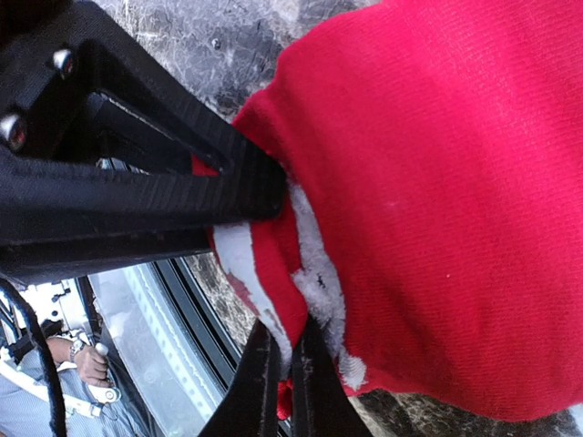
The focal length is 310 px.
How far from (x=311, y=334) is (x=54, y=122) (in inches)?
3.08

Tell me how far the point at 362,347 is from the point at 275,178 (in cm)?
4.7

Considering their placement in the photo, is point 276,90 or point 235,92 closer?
point 276,90

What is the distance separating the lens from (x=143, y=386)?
39.7 cm

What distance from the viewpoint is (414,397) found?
70 mm

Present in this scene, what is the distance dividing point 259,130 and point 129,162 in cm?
4.4

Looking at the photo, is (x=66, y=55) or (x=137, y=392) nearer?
(x=66, y=55)

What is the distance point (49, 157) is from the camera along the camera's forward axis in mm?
61

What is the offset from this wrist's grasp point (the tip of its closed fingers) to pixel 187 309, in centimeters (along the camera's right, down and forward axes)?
(-5.6, 2.2, 8.7)

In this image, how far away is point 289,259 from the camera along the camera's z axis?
0.078 metres

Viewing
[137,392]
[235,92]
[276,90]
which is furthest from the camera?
[137,392]

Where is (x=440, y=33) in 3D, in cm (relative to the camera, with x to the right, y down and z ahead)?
(2.7, -3.2, 4.2)

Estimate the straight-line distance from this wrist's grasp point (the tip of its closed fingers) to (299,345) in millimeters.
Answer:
15

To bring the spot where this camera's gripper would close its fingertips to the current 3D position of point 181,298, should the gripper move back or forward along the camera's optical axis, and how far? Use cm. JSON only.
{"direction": "forward", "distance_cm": 8.8}

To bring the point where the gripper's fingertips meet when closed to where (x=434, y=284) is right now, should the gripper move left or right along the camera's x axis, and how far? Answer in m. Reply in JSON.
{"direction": "right", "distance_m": 0.027}

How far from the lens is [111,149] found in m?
0.089

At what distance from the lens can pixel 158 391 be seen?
0.316 metres

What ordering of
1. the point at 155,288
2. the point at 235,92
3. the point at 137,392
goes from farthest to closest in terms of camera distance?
1. the point at 137,392
2. the point at 155,288
3. the point at 235,92

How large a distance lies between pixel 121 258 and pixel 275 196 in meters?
0.042

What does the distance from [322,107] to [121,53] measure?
50 mm

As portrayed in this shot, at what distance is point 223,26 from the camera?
0.090m

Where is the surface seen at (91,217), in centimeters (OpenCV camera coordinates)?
(-3.6, 0.0, 5.2)

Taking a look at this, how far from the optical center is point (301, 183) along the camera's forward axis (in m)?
0.075

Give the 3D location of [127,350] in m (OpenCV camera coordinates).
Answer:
(-0.228, 0.192, 0.392)

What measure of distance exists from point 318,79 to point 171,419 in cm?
40.9

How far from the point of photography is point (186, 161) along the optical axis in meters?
0.088
